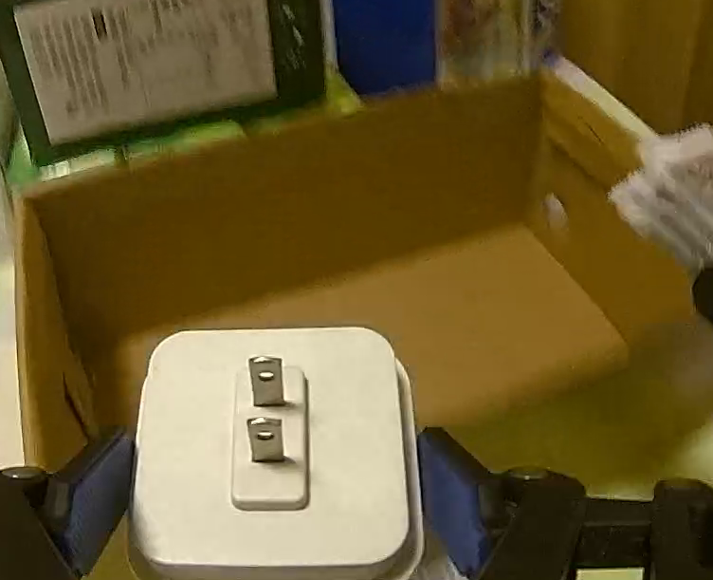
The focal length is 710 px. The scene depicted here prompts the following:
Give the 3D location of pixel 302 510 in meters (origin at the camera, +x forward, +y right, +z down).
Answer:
(0.128, -0.009, 0.041)

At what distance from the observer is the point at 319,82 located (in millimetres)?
451

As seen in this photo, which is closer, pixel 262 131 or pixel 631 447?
pixel 631 447

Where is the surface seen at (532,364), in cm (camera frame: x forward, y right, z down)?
(42.6, 10.9, 4.5)

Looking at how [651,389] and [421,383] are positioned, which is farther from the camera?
[421,383]

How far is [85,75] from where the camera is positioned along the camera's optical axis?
39.4cm

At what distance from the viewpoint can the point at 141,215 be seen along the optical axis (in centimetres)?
38.0

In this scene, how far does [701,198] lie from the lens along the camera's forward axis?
0.613 ft

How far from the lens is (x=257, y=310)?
17.99 inches

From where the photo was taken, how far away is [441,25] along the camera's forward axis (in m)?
0.471

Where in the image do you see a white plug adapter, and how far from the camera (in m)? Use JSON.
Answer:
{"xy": [273, 459], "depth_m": 0.131}

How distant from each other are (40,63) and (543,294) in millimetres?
356

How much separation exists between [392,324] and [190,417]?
1.036 ft

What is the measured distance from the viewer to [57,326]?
0.343 meters

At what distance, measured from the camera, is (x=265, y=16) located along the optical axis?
1.342 feet

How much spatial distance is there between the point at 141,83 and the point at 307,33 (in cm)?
10.9

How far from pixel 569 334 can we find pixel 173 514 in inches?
14.16

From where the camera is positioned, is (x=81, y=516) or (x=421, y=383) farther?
(x=421, y=383)
